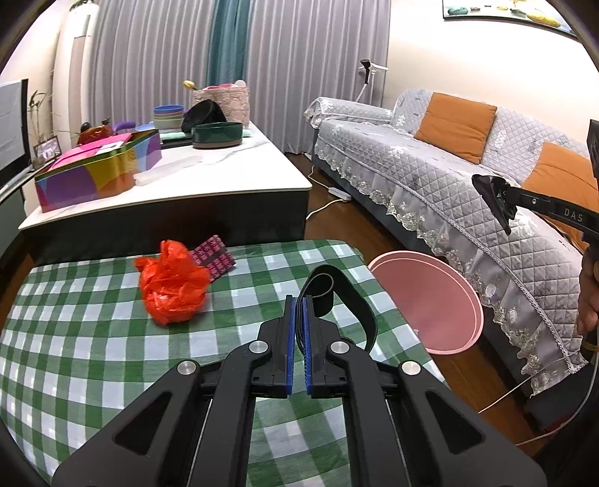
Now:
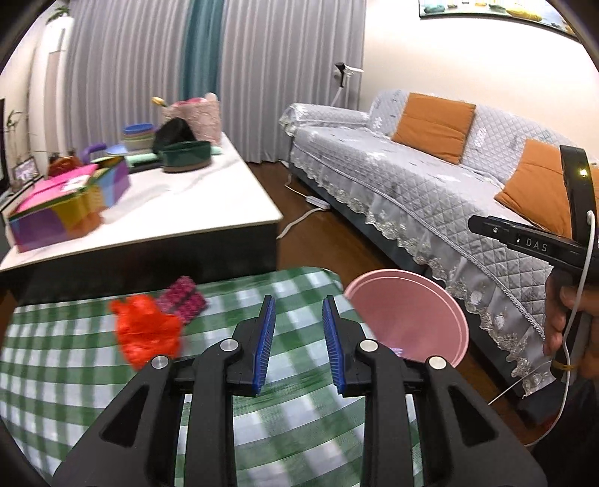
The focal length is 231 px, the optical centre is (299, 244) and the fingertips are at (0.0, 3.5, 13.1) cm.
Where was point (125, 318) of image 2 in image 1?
[150, 268]
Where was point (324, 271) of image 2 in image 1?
[348, 245]
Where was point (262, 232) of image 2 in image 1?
[291, 203]
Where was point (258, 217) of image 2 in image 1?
[289, 185]
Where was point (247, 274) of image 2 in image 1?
[274, 241]
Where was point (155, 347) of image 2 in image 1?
[181, 295]
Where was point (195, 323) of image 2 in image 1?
[221, 281]
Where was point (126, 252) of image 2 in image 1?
[158, 210]
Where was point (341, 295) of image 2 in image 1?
[366, 266]
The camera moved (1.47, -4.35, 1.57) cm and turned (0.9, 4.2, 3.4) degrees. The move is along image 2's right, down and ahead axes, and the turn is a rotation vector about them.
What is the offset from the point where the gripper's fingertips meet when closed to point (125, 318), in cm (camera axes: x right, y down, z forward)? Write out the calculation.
Same point in image 1: (150, 268)
Lens distortion: too large to triangulate
Depth ≈ 19.6 cm
Right of the camera ≈ -19.8 cm
Down from the camera ≈ 8.4 cm
From the fingertips = (right, down, depth) - fingertips = (-19.8, 8.4, 19.6) - (0.0, 3.5, 13.1) = (-19.8, 4.9, 6.5) cm
Would closing now pinch that exact spot? no
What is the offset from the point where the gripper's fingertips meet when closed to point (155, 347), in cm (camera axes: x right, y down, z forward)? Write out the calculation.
Same point in image 1: (181, 295)
Lens distortion: too large to triangulate
Depth ≈ 18.7 cm
Right of the camera ≈ -15.0 cm
Down from the camera ≈ 10.7 cm
From the fingertips = (right, down, depth) - fingertips = (-15.0, 10.7, 18.7) - (0.0, 3.5, 13.1) = (-15.0, 7.2, 5.6) cm
Would closing now pinch that exact spot? no
